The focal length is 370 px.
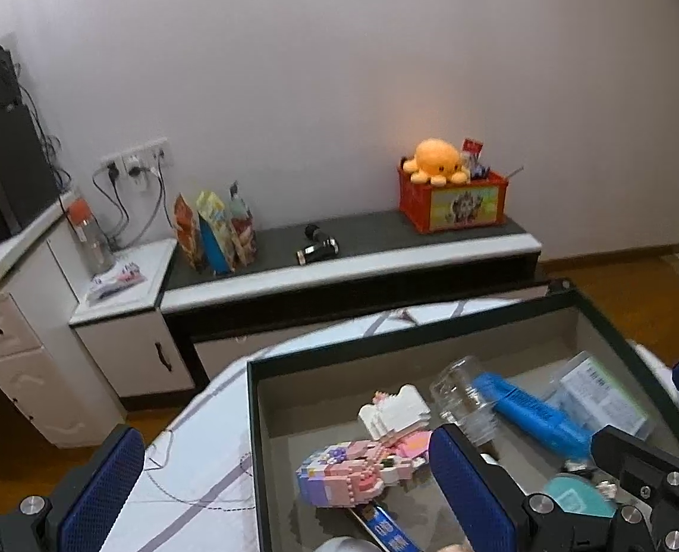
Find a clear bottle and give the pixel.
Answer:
(462,394)

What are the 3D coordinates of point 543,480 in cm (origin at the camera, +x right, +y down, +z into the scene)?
(14.2, 12.6, 18.7)

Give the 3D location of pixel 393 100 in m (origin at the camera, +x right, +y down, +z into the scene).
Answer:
(0.195, -0.582, 1.110)

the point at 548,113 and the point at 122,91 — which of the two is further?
the point at 548,113

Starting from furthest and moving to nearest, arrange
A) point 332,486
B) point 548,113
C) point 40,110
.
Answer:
point 548,113 → point 40,110 → point 332,486

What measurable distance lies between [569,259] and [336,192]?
1258 mm

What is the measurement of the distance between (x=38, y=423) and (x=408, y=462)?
1.258 metres

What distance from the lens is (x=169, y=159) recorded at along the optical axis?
105.0 cm

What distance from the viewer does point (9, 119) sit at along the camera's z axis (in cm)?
66.2

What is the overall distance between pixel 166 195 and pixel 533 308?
114.8cm

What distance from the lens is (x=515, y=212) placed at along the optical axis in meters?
1.420

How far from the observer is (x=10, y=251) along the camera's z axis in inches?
24.71

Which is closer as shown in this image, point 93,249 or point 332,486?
point 332,486

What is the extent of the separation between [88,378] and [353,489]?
106.9cm

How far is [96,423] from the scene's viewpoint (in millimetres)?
884

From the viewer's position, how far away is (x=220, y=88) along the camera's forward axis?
0.977m

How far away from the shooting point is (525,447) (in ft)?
0.693

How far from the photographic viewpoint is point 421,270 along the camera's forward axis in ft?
3.290
